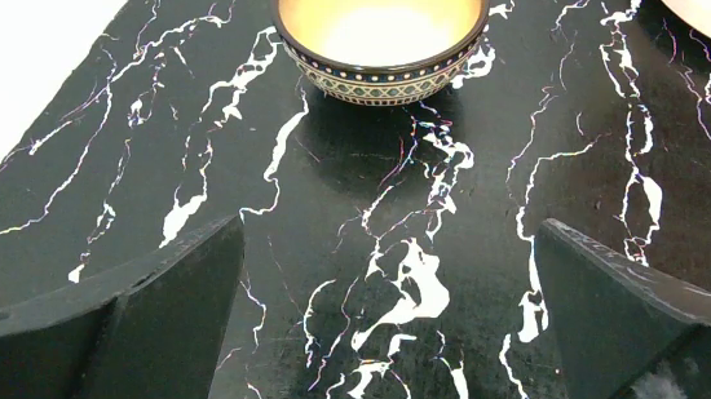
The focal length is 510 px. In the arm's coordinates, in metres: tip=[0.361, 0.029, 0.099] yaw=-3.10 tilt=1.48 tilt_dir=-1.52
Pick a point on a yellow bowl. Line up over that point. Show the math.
Yellow bowl: at (382, 15)
Going straight down, the gripper lands at: (389, 328)
Offset right in the picture ≈ -0.006 m
Offset up in the picture ≈ 0.166 m
Picture right, in the arm's axes = (cos(yaw), sin(yaw)) = (cos(-3.10), sin(-3.10)) = (-0.999, -0.042)
Picture up, in the arm's axes = (-sin(yaw), cos(yaw)) = (0.042, -0.999)
Move = offset right × picture right + offset up × picture up = -0.006 × (-0.999, -0.042) + 0.166 × (0.042, -0.999) = (0.013, -0.166) m
Target = tip + move = (0.361, 0.029) + (0.013, -0.166) = (0.374, -0.137) m
Distance to move = √(0.013² + (-0.166)²) = 0.167 m
Lined up already (within 0.02 m)? 0.167 ≥ 0.02, so no
